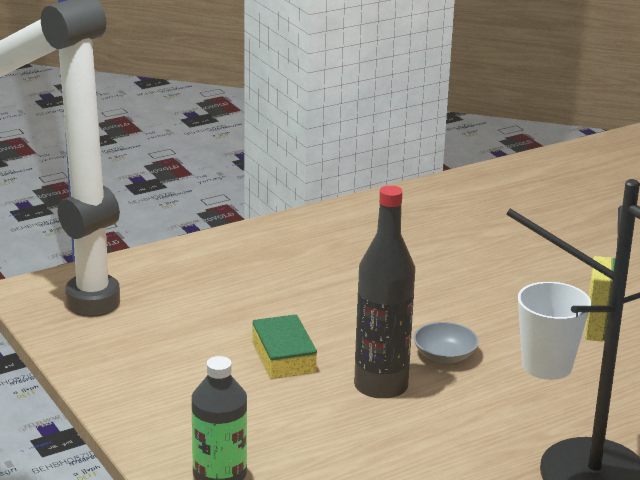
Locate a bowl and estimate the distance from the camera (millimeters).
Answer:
(445,342), 2253 millimeters

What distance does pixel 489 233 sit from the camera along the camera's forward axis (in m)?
2.57

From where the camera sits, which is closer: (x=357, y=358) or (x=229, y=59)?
(x=357, y=358)

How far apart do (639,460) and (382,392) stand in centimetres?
35.9

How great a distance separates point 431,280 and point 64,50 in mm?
684

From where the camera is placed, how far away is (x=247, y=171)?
328.0 centimetres

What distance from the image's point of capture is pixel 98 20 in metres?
2.12

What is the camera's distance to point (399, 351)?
6.891 ft

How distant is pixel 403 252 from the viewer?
204.7cm

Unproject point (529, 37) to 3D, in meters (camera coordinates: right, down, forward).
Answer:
(0.616, -0.595, 4.552)

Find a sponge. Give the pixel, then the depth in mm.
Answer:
(284, 346), 2173 mm

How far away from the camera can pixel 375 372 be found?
2.11 metres

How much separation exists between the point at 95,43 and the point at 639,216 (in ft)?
10.96

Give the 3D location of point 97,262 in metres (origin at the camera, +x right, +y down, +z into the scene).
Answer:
(-0.327, 0.033, 2.277)

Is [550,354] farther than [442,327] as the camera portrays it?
No

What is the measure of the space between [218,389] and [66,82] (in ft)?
1.73

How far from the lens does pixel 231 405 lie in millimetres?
1895

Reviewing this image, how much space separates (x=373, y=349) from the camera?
2.10m

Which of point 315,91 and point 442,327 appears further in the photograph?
point 315,91
